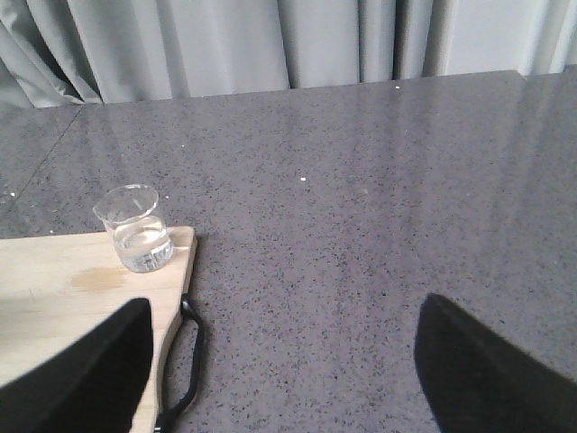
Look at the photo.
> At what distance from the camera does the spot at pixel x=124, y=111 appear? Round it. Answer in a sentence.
The camera sees the spot at pixel x=124, y=111 at a depth of 26 inches.
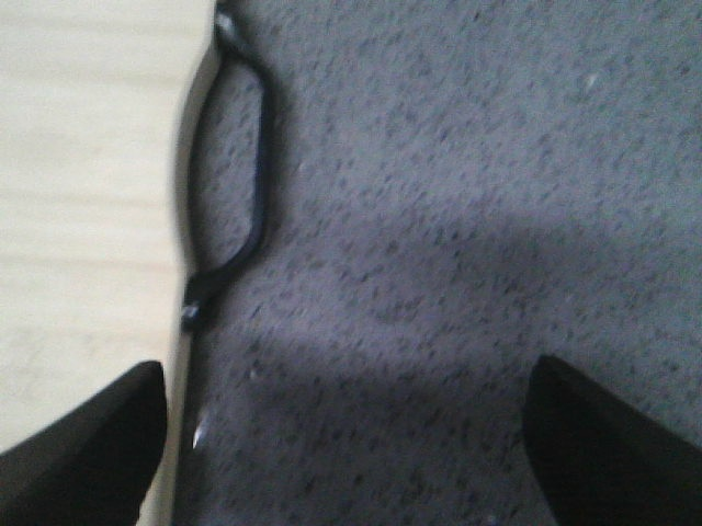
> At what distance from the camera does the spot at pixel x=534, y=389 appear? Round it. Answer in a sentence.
The camera sees the spot at pixel x=534, y=389 at a depth of 4 inches.
